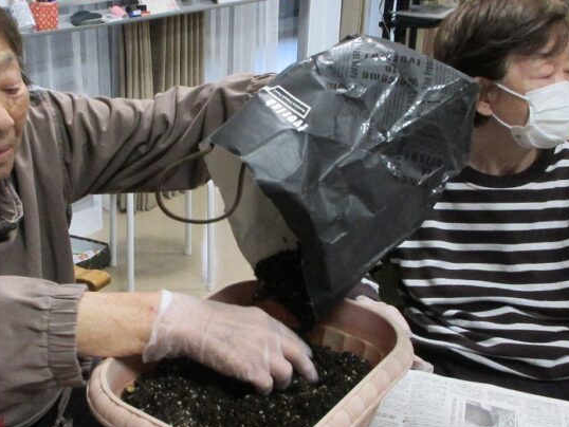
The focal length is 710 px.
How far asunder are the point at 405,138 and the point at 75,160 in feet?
2.04

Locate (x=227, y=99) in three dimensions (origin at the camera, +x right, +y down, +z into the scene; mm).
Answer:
(-95, -189, 1172)

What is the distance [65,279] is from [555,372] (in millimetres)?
860

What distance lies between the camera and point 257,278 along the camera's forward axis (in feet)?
3.02

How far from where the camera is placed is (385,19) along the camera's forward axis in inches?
184

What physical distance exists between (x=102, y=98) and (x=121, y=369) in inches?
25.0

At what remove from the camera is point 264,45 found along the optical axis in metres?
3.83

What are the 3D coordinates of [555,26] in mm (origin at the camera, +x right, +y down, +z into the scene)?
(469, -325, 1267)

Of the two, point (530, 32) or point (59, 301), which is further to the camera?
point (530, 32)

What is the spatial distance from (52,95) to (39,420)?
0.55 metres

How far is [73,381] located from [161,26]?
8.34ft

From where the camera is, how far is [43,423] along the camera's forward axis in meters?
1.18

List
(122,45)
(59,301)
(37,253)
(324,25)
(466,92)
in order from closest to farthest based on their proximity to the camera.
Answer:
(59,301), (466,92), (37,253), (122,45), (324,25)

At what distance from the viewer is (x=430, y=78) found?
2.86 feet

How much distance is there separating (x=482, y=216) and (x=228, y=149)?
0.65m

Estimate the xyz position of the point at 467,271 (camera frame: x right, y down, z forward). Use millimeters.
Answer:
(318, 100, 1268)

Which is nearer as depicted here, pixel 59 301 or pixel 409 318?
pixel 59 301

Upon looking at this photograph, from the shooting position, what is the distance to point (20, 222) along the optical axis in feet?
3.60

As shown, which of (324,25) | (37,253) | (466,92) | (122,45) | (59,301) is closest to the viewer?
(59,301)

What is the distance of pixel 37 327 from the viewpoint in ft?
2.33

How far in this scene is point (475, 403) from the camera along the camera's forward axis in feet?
3.34

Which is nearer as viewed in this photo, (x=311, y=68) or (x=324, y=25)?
(x=311, y=68)

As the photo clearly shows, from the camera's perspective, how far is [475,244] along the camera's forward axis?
50.2 inches
